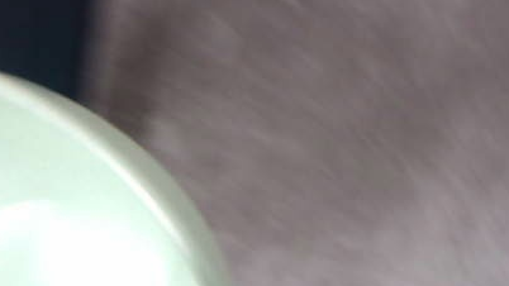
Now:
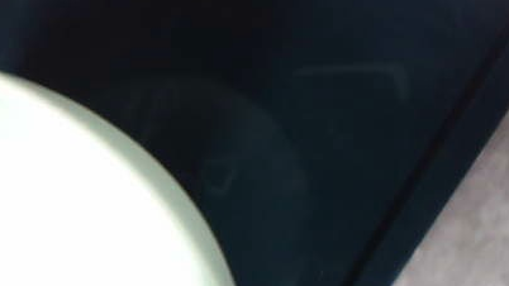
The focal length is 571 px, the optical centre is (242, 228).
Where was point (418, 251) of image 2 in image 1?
[103, 79]
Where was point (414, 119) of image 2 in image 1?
out of view
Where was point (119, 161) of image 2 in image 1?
moved
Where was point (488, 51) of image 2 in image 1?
out of view
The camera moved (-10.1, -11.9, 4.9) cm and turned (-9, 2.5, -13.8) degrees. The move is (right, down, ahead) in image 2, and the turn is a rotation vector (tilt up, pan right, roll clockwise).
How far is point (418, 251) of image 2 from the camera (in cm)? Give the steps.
Same point in image 1: (103, 79)
Lens distortion: small
Without the rotation = (103, 79) rotated by (9, -2.5, 13.8) degrees = (121, -58)
Shift in y = -58 - 251 = -309 px
Pixels from centre = -58 - 228 = -286 px
Depth = (focal length * move down - pixels from centre * move ahead) / shift = (571 * (-11.9) - (-286) * 4.9) / (-309) = (-6794.9 - (-1401.4)) / (-309) = -5393.5 / (-309) = 17.5 cm
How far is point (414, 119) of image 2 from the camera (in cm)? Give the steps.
Same point in image 1: out of view, so can't triangulate
Depth by eye ~ 16.4 cm
